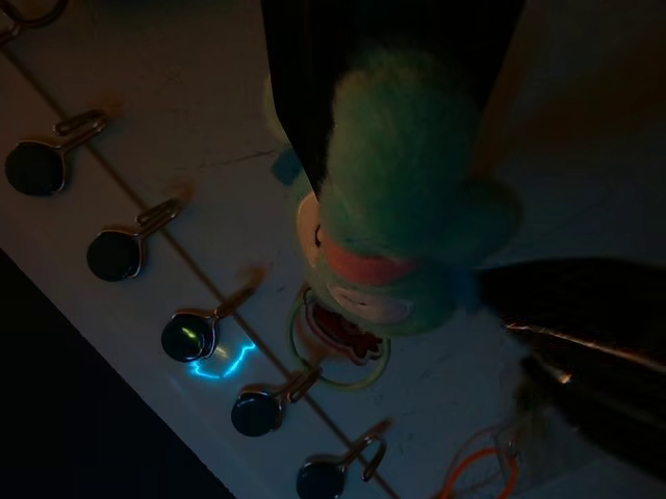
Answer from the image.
Query: Depth estimate for pixel column 172, row 252, please. (Unit: centimeters)
Result: 19.5 cm
Query: Give me the depth of pixel column 193, row 225. (Unit: centimeters)
Result: 19.2 cm
Query: What's the camera's distance to pixel column 370, row 413 (centimeters)?
Result: 21.1 cm
Query: What depth would a depth sensor at the camera report for pixel column 107, row 146 (centimeters)?
Result: 18.3 cm
Query: So how far away from us is pixel column 276, row 358 in this picture (centimeters)?
Result: 20.7 cm
Query: Is it pixel column 613, row 339 or pixel column 457, row 448 that's farther from the camera?
Result: pixel column 457, row 448
Query: How far is pixel column 613, row 339 from pixel column 457, row 448 (centimeters)?
Result: 15.6 cm
